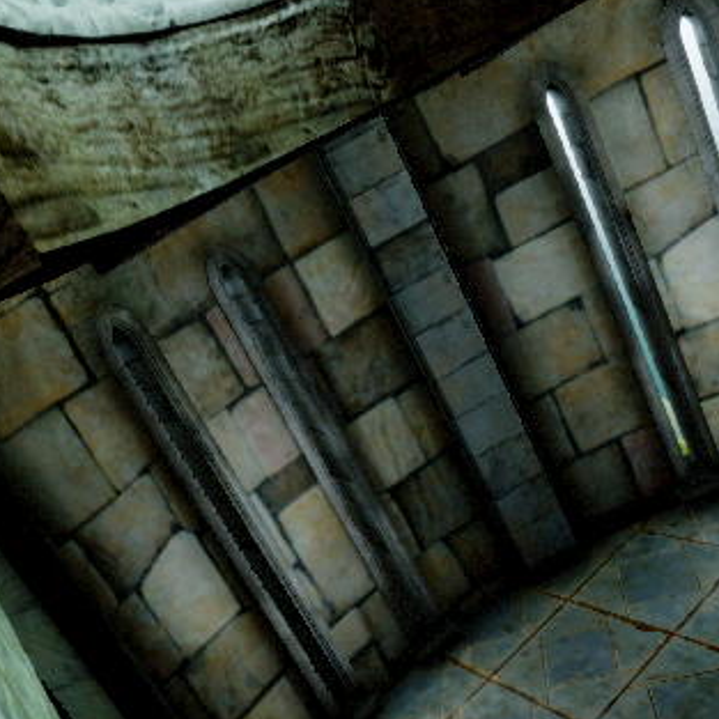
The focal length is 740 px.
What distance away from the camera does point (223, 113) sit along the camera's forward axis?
2.14 m

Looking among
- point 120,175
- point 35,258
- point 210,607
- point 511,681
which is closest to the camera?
point 35,258

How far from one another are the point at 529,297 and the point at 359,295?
1344mm

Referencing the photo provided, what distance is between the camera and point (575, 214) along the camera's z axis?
5688 millimetres

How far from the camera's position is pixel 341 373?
18.3ft

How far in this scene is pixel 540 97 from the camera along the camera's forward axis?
216 inches

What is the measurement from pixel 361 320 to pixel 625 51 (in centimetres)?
256

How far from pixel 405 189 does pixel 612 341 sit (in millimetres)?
2056

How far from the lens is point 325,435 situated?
18.4 ft

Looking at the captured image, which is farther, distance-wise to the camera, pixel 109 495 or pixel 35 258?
pixel 109 495

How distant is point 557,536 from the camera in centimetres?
613

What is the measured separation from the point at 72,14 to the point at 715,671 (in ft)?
16.1

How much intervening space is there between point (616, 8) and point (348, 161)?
6.72ft

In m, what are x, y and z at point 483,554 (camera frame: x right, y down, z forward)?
(1.03, 1.66, 6.13)

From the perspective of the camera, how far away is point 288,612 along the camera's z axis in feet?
18.1

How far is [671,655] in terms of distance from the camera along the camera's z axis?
4.85 metres

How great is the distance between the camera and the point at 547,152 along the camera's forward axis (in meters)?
5.61

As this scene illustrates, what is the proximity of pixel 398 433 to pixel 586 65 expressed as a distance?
2924 mm

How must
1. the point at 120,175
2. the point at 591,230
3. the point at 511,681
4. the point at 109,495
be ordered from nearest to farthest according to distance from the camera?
the point at 120,175
the point at 109,495
the point at 511,681
the point at 591,230

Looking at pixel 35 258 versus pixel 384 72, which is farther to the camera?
pixel 384 72

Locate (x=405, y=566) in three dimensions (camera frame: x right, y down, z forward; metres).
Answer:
(0.36, 1.69, 5.85)

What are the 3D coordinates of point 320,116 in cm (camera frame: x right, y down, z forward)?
(-13, -77, 243)

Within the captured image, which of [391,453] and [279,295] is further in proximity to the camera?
[391,453]
